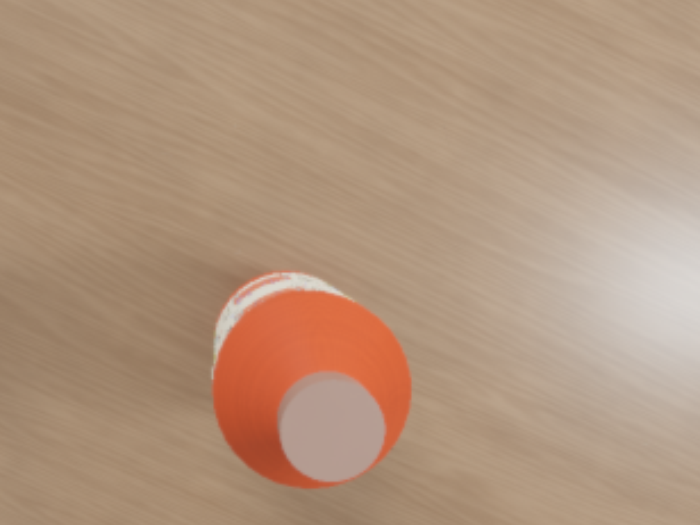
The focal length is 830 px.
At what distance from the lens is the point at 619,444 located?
429 mm

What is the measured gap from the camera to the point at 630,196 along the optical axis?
42.2 centimetres

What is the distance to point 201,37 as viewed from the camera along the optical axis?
1.261 ft

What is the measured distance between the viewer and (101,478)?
1.273 feet

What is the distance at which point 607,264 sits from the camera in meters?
0.422

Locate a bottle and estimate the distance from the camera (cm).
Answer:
(319,405), 23.4 cm

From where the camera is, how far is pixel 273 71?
0.391 metres

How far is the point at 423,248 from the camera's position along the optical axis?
40.7 cm

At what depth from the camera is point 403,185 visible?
0.404 meters
